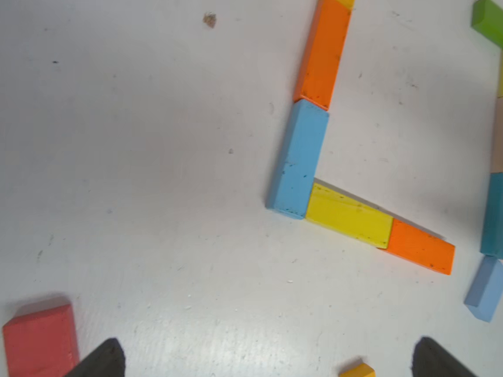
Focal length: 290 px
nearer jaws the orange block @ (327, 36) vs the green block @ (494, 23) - the orange block
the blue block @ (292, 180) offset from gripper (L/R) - right: 3.2 cm
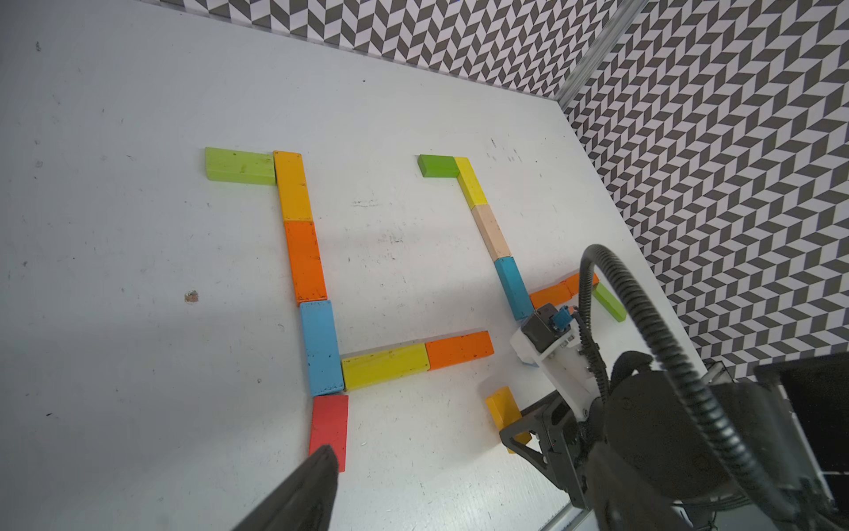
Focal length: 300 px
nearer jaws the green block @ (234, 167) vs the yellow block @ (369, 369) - the yellow block
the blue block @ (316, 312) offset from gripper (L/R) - left: 13.0 cm
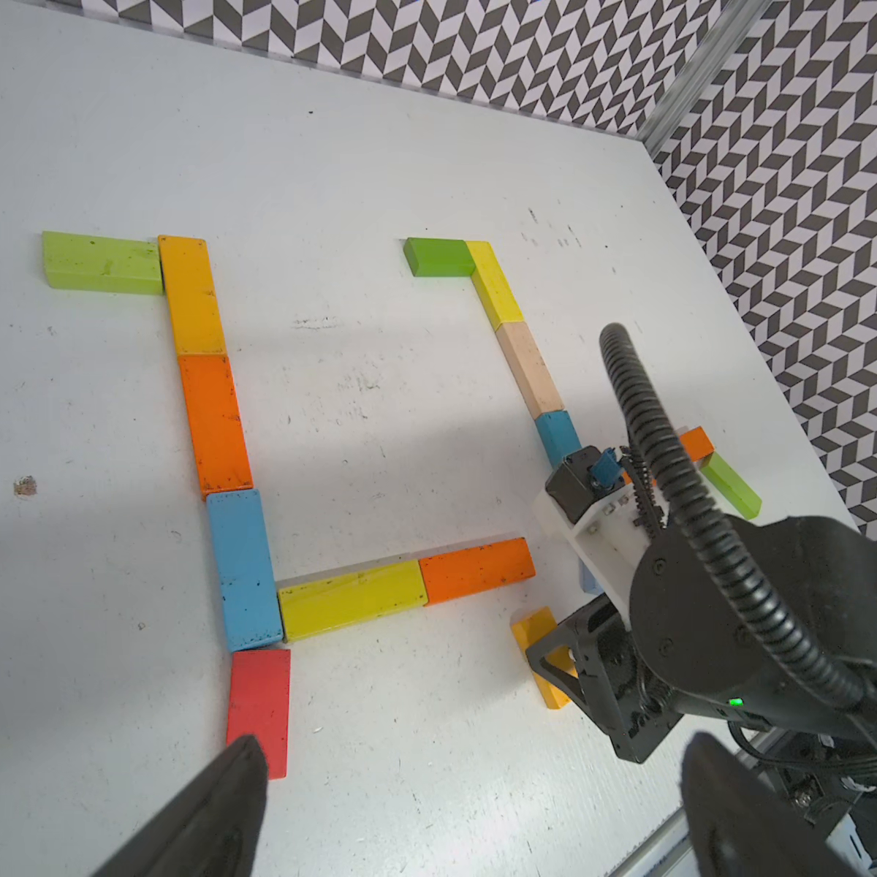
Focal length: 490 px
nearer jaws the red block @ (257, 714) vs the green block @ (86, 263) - the red block
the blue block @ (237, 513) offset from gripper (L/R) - left: 12.5 cm
